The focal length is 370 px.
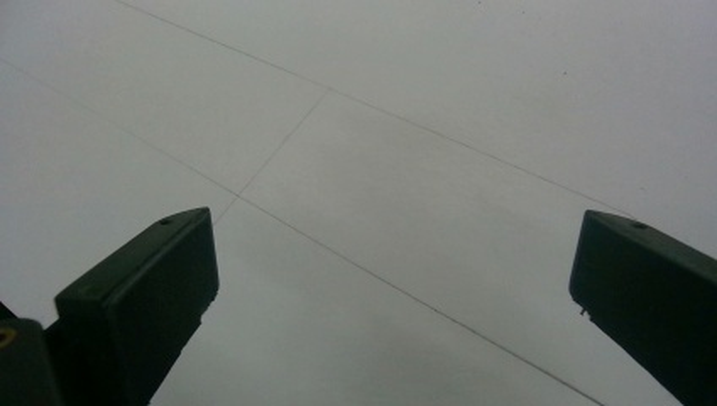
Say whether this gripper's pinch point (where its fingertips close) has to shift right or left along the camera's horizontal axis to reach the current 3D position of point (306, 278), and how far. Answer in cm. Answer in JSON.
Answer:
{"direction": "left", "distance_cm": 3.4}

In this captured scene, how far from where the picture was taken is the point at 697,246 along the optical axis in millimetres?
179

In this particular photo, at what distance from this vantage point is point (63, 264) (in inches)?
7.69

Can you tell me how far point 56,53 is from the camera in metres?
0.275

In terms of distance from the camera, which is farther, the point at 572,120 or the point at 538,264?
the point at 572,120

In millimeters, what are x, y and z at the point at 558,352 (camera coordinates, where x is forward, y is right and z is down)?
(162, 89, 66)

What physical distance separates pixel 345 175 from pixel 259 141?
6.0cm

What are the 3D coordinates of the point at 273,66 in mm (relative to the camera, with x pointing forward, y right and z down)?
(255, -59, -94)

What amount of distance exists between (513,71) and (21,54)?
0.359m

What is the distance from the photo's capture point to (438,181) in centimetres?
20.5

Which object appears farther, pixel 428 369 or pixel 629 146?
pixel 629 146

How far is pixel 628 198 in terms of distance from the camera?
0.193 metres

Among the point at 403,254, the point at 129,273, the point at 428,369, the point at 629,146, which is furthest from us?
the point at 629,146

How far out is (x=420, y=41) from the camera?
0.258 m

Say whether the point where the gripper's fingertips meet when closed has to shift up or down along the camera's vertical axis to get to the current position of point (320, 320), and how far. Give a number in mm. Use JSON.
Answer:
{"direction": "down", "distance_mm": 49}

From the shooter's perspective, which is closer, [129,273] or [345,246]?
[129,273]

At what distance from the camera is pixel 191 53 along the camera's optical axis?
0.267m

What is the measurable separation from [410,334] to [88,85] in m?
0.272

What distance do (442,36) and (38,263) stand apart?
0.930ft

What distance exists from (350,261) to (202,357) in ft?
0.270

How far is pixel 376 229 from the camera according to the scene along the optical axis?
19.4cm

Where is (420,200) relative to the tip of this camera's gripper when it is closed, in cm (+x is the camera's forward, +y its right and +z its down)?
(8.8, 2.5, -0.8)

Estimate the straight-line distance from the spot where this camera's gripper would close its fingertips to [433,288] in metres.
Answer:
0.079

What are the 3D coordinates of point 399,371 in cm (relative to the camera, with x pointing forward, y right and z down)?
(16.2, 1.9, 7.5)

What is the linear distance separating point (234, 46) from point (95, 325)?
0.828ft

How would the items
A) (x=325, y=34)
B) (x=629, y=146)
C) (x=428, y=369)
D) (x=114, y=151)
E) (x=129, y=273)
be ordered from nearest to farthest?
(x=129, y=273), (x=428, y=369), (x=629, y=146), (x=114, y=151), (x=325, y=34)

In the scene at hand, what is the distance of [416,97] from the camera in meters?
0.234
